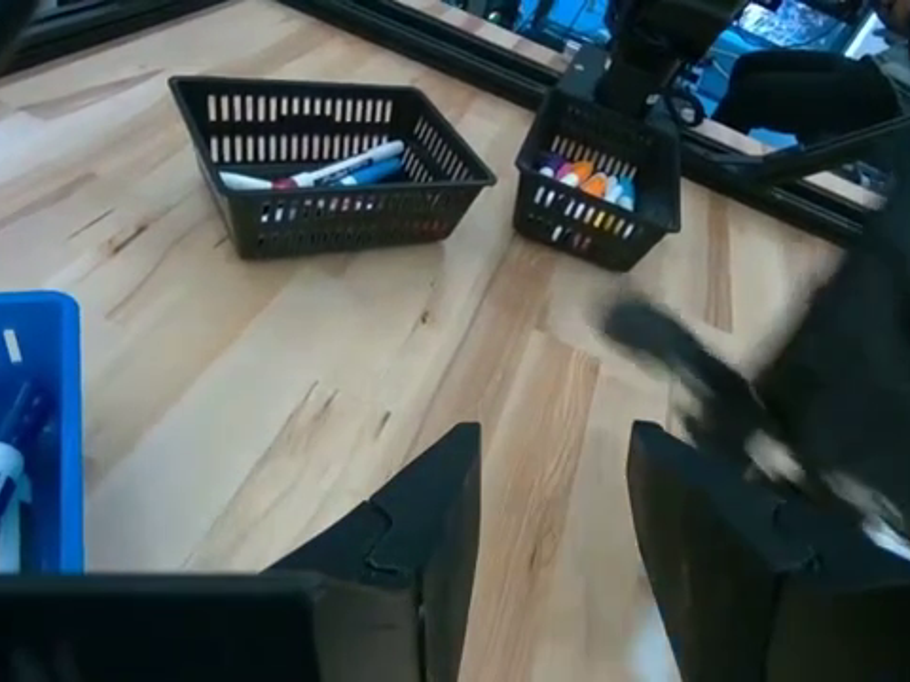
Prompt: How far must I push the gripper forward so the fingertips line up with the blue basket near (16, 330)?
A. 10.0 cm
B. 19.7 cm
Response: A.

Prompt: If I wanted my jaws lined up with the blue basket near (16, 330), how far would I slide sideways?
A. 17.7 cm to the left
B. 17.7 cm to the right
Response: A.

